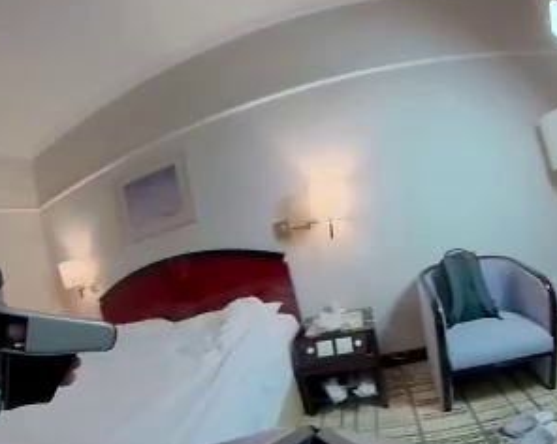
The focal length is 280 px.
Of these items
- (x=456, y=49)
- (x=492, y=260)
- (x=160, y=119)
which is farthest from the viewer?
(x=160, y=119)

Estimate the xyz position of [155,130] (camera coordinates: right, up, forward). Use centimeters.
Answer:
(-107.0, 81.5, 244.9)

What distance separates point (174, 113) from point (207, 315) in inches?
66.57

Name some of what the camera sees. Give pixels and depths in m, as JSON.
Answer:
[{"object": "slippers", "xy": [531, 437], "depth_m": 0.719}]

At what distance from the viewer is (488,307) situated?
1388mm

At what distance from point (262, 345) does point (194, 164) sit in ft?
5.150

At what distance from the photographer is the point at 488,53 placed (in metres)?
1.753

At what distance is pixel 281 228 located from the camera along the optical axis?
2.113m

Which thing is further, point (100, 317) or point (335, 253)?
point (100, 317)

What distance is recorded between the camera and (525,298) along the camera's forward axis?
125.8cm

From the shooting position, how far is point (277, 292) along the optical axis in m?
2.091

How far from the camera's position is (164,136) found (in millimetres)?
2418

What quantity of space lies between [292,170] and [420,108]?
1026mm

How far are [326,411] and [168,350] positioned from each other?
1055 millimetres

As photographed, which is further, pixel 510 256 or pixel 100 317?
pixel 100 317

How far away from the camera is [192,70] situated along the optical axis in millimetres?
2376

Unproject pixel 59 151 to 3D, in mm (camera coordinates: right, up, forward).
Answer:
(-2393, 859, 2822)

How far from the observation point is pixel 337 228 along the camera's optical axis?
2.009m
